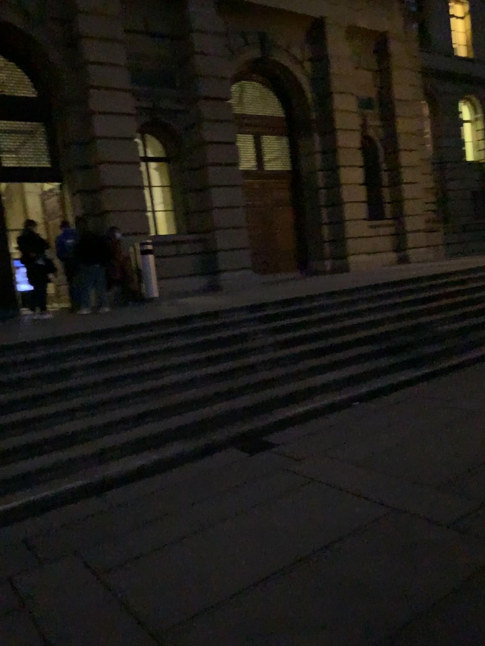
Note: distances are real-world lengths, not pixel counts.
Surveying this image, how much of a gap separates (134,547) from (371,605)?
149 centimetres

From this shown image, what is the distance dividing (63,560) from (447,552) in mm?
2189

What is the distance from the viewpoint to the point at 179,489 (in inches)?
161

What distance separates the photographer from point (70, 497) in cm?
414

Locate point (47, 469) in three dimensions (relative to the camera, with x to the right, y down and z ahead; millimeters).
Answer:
(-1610, 1279, 4488)

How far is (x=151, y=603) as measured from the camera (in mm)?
2691

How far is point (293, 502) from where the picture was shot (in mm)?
3656

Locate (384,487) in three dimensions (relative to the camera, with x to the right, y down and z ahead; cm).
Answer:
(98, 118, 370)

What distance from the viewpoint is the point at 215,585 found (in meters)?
2.78

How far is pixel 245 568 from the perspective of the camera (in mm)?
2912

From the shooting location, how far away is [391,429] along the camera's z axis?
483 centimetres

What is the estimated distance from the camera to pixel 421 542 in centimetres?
294

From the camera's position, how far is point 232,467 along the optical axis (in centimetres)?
445

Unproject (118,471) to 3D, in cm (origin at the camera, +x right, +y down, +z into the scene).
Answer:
(-101, 129, 445)
